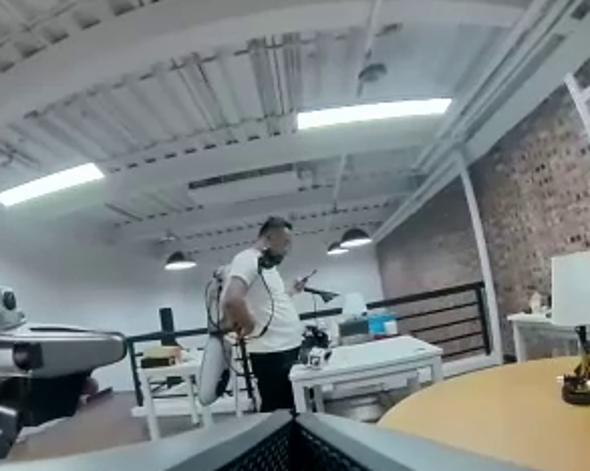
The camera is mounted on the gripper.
farther item, the surface at (170, 282) vs the surface at (530, 147): The surface at (170, 282)
the surface at (413, 224) depth (from camera): 5.31 meters
the surface at (488, 67) camera depth: 2.01 meters
